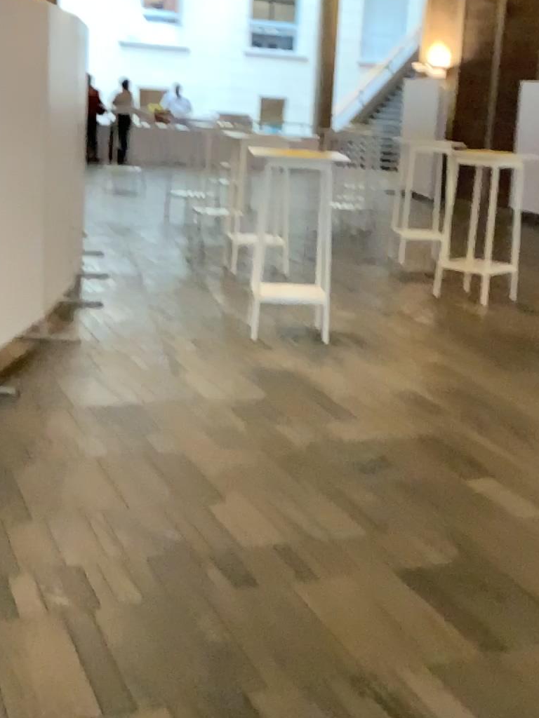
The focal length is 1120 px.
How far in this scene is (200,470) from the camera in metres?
4.66

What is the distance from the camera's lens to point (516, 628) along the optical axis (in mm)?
3392

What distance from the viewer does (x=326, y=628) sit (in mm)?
3345

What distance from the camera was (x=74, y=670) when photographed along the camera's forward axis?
3024mm

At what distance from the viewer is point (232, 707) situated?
2.89 meters

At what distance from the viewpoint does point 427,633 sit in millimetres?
3340

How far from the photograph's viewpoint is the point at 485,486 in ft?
15.3

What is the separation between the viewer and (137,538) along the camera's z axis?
3.94 m
